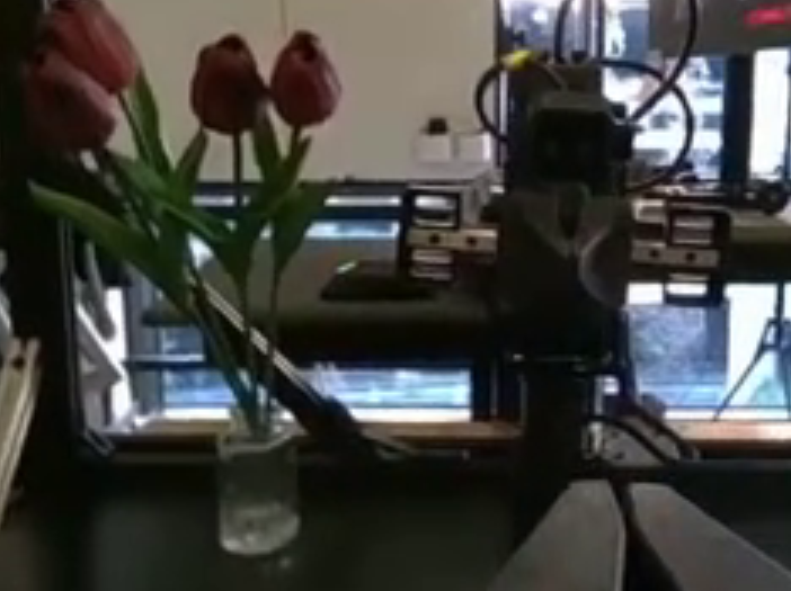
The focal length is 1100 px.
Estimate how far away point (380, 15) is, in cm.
333.3
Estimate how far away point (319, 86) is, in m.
0.494
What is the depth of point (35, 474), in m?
0.765
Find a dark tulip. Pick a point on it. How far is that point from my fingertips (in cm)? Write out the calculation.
Where the fingertips would meet: at (642, 529), depth ~ 10.9 cm
Dark tulip: at (305, 82), depth ~ 49.0 cm
Forward = object depth - fingertip depth = 49.0 - 10.9 = 38.1 cm
Right of the fingertips ~ -11.3 cm
Down from the fingertips ~ -13.4 cm
Straight-line distance = sqrt(forward**2 + right**2 + down**2) = sqrt(38.1**2 + (-11.3)**2 + (-13.4)**2) = 41.9 cm
